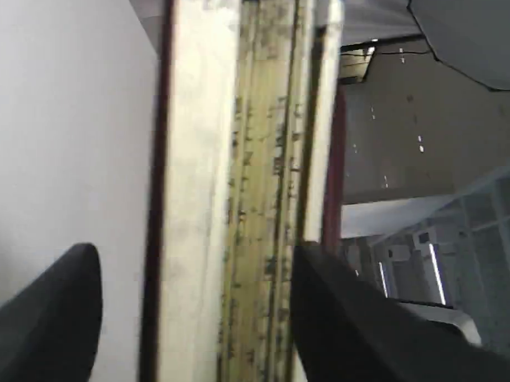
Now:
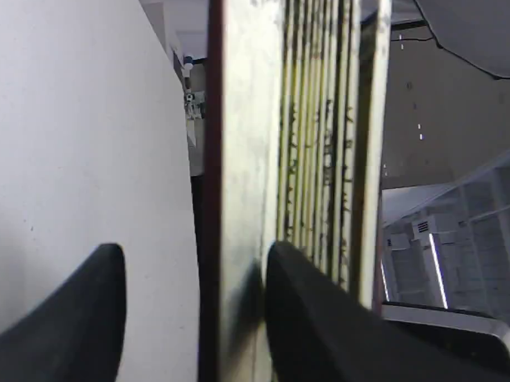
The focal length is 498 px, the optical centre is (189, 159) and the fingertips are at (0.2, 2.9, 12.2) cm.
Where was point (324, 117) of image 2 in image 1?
[276, 112]
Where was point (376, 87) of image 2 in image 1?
[323, 85]
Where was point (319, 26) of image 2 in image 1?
[275, 31]
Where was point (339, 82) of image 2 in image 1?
[291, 81]
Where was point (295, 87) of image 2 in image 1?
[252, 85]
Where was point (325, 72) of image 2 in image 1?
[279, 72]
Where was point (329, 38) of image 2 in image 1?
[284, 42]
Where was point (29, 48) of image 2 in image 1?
[23, 53]
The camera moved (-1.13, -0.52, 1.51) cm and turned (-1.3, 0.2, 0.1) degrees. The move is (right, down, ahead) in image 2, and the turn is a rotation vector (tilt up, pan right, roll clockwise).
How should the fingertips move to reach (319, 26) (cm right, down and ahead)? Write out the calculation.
Same point in image 1: (275, 31)
Lens distortion: small
Without the rotation = (275, 31) rotated by (1.3, -0.2, -0.1) degrees = (273, 19)
Shift in x = 273 - 319 = -46 px
Pixels from centre = 273 - 189 = 84 px
Depth = (focal length * move right - pixels from centre * move ahead) / shift = (498 * (-1.13) - 84 * 1.51) / (-46) = (-562.74 - 126.84) / (-46) = -689.58 / (-46) = 15.0 cm
Right of the camera = (x - centre x) * depth / focal length = (319 - 189) * 15.0 / 498 = 3.9 cm
Down from the camera = (y - centre y) * depth / focal length = (26 - 159) * 15.0 / 498 = -4.0 cm
From the fingertips = (right, down, depth) - fingertips = (3.9, -4.0, 15.0) - (0.2, 2.9, 12.2) = (3.7, -6.9, 2.8) cm
Between the fingers? no
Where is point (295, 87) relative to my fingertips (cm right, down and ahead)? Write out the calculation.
Same point in image 1: (252, 85)
Lens distortion: small
Without the rotation = (252, 85) rotated by (1.3, -0.2, -0.1) degrees = (250, 73)
Shift in x = 250 - 295 = -45 px
Pixels from centre = 250 - 189 = 61 px
Depth = (focal length * move right - pixels from centre * move ahead) / shift = (498 * (-1.13) - 61 * 1.51) / (-45) = (-562.74 - 92.11) / (-45) = -654.85 / (-45) = 14.6 cm
Right of the camera = (x - centre x) * depth / focal length = (295 - 189) * 14.6 / 498 = 3.1 cm
Down from the camera = (y - centre y) * depth / focal length = (87 - 159) * 14.6 / 498 = -2.1 cm
From the fingertips = (right, down, depth) - fingertips = (3.1, -2.1, 14.6) - (0.2, 2.9, 12.2) = (2.9, -5.0, 2.4) cm
Between the fingers? no
